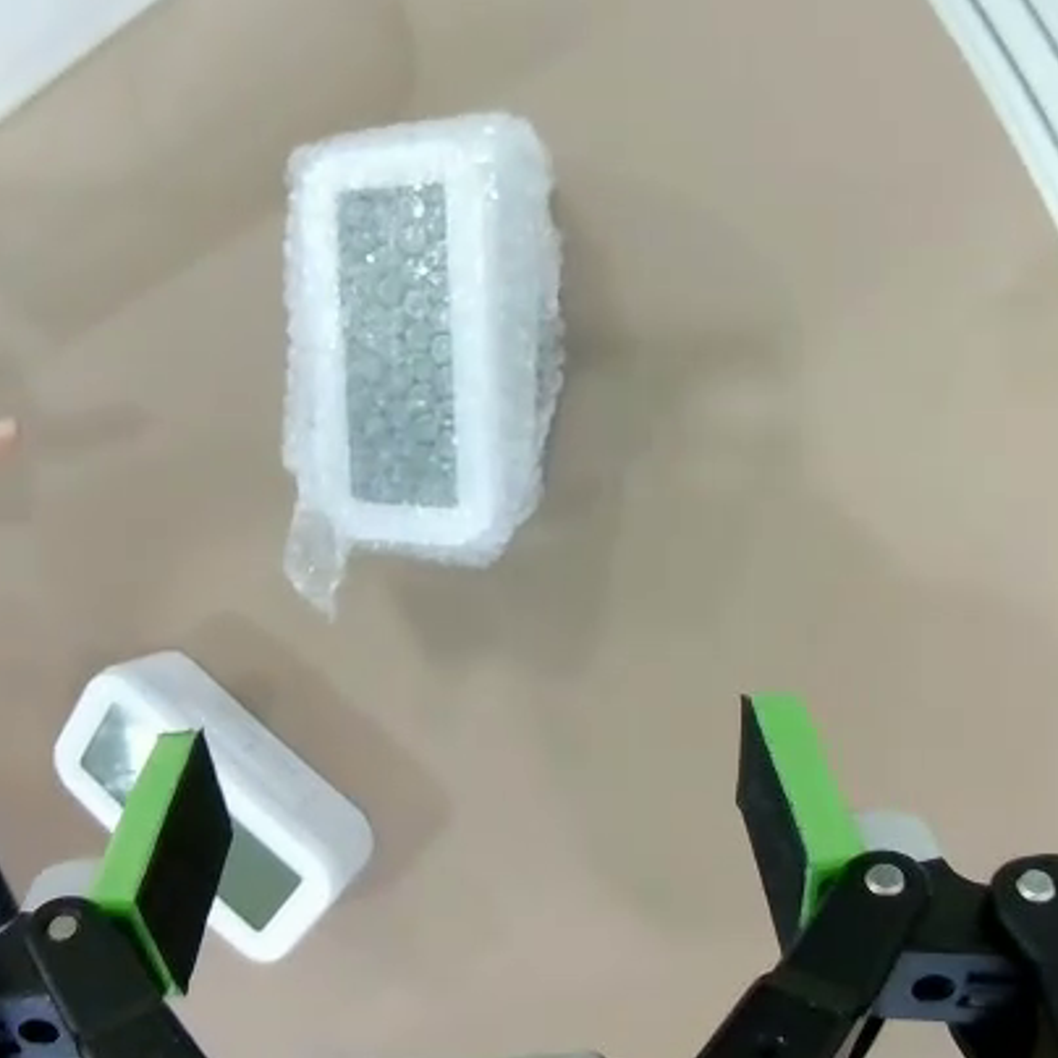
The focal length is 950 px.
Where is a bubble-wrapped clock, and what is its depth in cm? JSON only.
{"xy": [415, 339], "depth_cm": 31.3}
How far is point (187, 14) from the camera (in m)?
0.401
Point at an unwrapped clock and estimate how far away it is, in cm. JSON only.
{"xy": [294, 813], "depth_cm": 36.3}
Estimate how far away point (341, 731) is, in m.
0.395
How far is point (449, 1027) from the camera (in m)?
0.388
